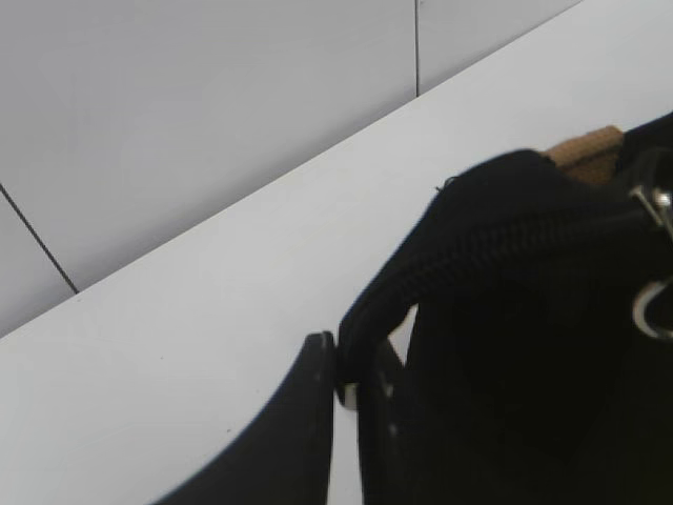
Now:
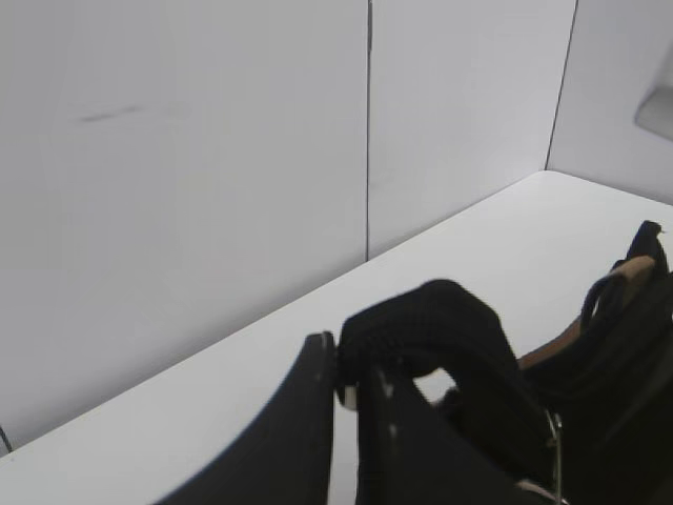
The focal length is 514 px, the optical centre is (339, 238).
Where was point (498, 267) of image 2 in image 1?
[571, 91]
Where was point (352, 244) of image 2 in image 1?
[401, 76]
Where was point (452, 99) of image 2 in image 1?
out of view
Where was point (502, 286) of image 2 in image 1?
[574, 111]
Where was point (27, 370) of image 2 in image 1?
[75, 212]
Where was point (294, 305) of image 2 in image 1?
[341, 144]
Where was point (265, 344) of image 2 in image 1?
[313, 184]
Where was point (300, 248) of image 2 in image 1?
[344, 81]
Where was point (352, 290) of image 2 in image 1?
[403, 126]
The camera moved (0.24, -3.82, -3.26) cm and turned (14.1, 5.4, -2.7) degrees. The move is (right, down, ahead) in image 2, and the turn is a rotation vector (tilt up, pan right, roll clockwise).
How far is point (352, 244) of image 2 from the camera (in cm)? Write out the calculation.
Match in image 1: (401, 76)
Lens distortion: small
With the camera's turn undone = (401, 76) rotated by (-14.1, -5.4, 2.7) degrees = (355, 210)
Disparity in y = 210 - 244 = -34 px
Pixels from centre = 210 - 238 = -28 px
Depth = (focal length * move down - pixels from centre * move ahead) / disparity = (514 * (-3.82) - (-28) * (-3.26)) / (-34) = (-1963.48 - 91.28) / (-34) = -2054.76 / (-34) = 60.4 cm
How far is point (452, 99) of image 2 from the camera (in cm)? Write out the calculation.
Match in image 1: out of view, so can't triangulate
Estimated depth ~ 63.5 cm
